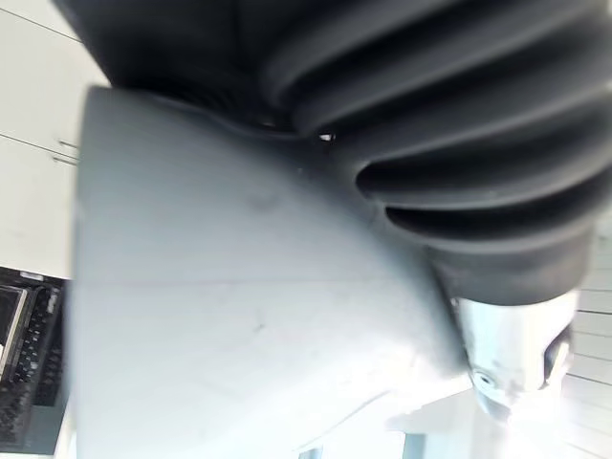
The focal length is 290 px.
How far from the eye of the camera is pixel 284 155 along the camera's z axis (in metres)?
0.068

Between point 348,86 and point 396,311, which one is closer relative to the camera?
point 348,86

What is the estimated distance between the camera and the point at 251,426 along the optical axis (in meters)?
0.063

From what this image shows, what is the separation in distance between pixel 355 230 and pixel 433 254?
22mm

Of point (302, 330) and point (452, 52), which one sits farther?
point (302, 330)

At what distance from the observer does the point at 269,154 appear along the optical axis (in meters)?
0.066

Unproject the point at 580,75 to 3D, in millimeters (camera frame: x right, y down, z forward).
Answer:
(42, -26, 46)

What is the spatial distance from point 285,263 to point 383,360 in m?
0.039

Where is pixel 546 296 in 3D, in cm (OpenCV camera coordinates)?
(5.5, 1.4, 6.9)

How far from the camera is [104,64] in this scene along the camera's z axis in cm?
6.0

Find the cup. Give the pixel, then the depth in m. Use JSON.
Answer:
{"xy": [229, 315], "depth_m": 0.060}

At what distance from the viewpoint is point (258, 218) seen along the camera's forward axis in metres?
0.064

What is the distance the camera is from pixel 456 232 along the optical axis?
6.4 centimetres

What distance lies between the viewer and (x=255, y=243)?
0.208ft

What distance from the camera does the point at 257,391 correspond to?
0.063 meters
